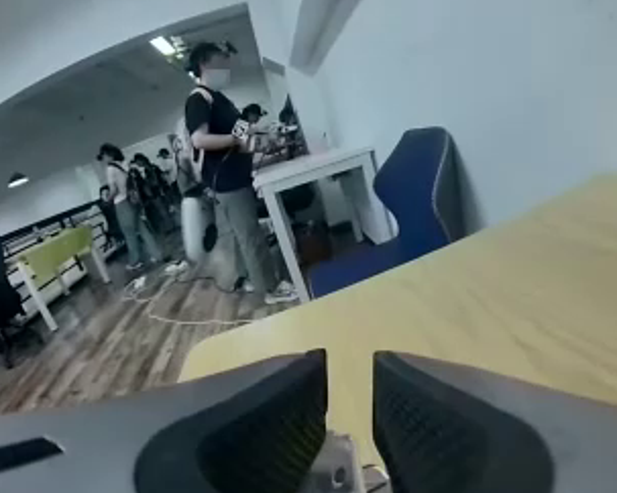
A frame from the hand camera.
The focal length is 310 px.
What's the depth of the spot at pixel (277, 70) in this frame? (in metres) Digits only.
2.35
Which one is closer to the lens, the spot at pixel (304, 255) or the spot at pixel (330, 231), in this image?
spot at pixel (304, 255)
Work out how far the spot at pixel (204, 333) is from the camera's viewpoint. (in metres) Digits only.
1.88
